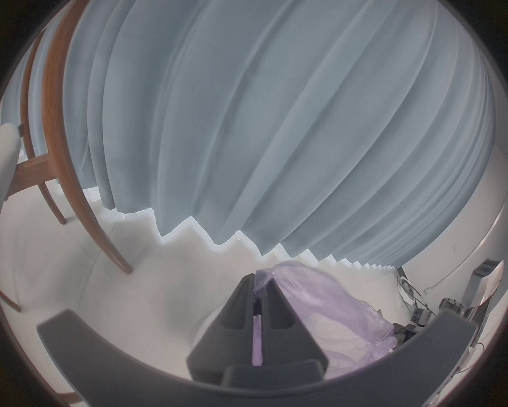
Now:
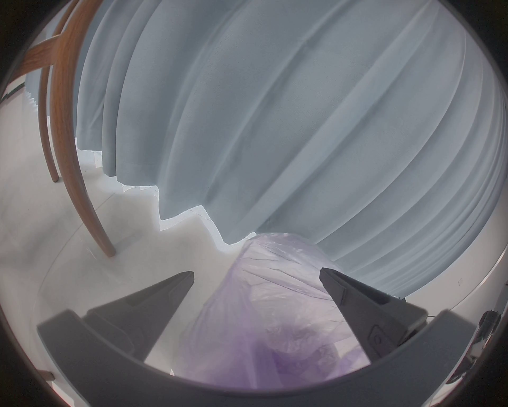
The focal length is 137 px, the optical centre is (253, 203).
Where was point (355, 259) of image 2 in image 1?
[334, 239]
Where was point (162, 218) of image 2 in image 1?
[161, 234]
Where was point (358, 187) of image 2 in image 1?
[315, 186]
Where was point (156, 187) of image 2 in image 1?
[151, 209]
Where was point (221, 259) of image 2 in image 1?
[216, 257]
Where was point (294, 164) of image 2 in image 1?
[251, 182]
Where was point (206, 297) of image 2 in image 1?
[208, 289]
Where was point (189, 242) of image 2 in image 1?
[187, 248]
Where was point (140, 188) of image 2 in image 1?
[137, 213]
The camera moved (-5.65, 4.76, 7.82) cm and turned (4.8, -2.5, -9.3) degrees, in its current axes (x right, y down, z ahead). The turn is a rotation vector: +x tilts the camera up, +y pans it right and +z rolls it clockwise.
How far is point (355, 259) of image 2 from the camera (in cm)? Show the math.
Same point in image 1: (334, 239)
Lens distortion: too large to triangulate
Depth by eye ≈ 48.4 cm
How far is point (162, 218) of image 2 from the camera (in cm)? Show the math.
Same point in image 1: (161, 234)
Lens distortion: too large to triangulate
Depth by eye ≈ 32.8 cm
